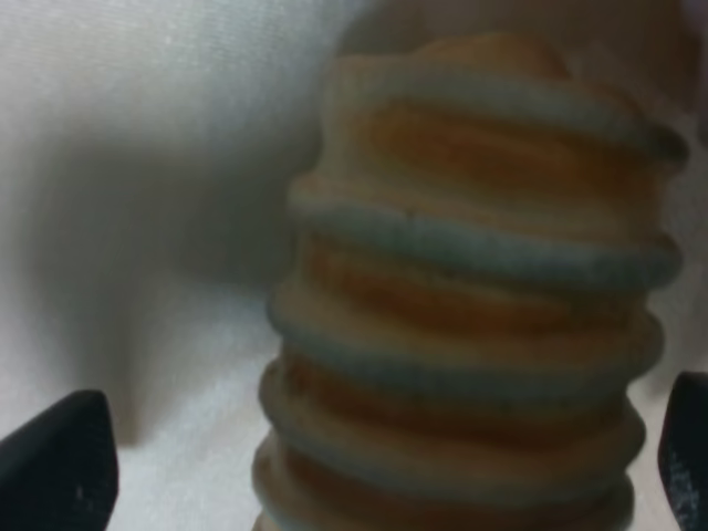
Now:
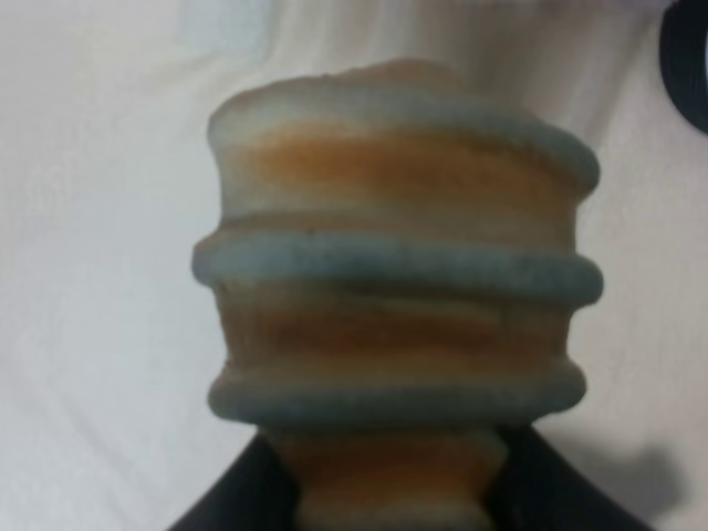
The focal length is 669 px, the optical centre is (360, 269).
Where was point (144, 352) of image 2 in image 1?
out of view
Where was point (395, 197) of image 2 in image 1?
moved
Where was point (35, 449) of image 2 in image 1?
out of view
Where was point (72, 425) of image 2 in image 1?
out of view
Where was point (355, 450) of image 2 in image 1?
moved
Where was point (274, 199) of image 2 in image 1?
moved
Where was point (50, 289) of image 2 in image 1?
out of view
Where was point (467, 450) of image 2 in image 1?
moved
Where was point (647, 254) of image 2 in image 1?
out of view
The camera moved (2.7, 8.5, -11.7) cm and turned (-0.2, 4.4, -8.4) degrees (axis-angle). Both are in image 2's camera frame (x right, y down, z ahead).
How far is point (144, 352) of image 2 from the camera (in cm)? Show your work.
In image 1: out of view, so can't triangulate
Depth by eye ≈ 27.9 cm
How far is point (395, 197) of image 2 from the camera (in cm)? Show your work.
In image 1: it moved, so can't triangulate
Depth by eye ≈ 8.6 cm
